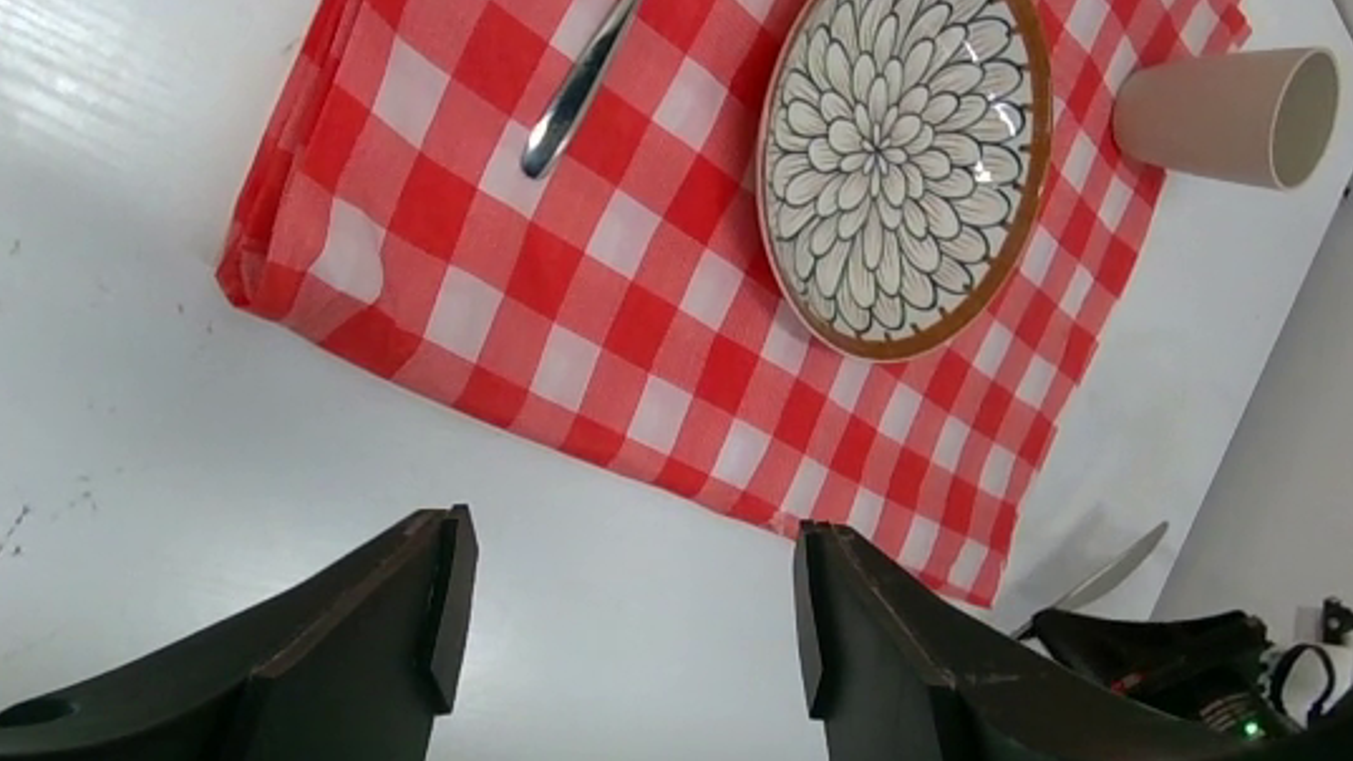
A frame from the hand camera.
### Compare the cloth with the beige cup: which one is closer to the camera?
The cloth.

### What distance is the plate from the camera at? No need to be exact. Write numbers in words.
Fifty centimetres.

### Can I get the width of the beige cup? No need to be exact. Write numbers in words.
Seven centimetres.

